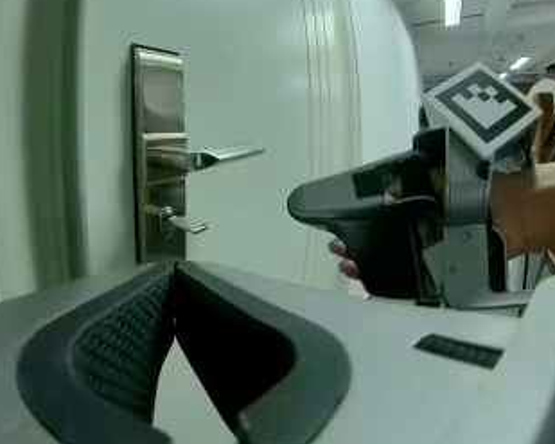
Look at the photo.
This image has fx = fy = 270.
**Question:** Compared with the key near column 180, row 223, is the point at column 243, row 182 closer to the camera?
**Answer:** No

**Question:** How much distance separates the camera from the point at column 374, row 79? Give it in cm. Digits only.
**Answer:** 114.3

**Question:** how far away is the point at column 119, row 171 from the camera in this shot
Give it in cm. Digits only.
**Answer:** 23.7

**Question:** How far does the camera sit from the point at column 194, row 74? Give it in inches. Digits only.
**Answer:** 11.7

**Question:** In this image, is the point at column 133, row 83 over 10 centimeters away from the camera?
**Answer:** Yes

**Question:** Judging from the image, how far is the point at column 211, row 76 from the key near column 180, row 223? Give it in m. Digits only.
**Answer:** 0.201

